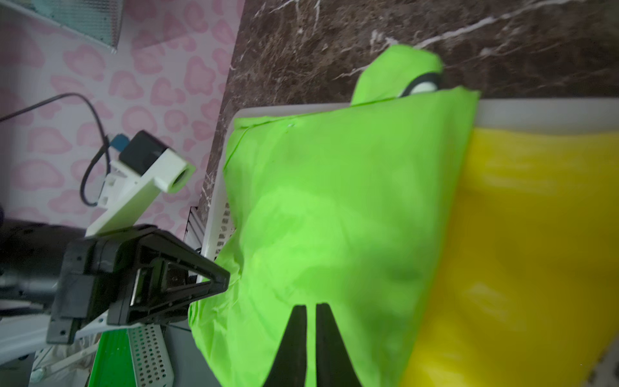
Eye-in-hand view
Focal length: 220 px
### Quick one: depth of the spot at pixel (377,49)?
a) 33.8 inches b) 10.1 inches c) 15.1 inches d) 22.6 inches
b

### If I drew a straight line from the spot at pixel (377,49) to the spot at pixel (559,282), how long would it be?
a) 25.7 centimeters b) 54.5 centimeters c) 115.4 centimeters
a

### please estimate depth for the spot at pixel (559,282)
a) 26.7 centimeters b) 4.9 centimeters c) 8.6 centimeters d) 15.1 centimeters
c

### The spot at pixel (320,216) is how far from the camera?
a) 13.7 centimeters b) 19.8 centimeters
a

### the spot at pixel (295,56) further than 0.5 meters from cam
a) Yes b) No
b

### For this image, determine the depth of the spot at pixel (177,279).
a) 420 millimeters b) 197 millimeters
b

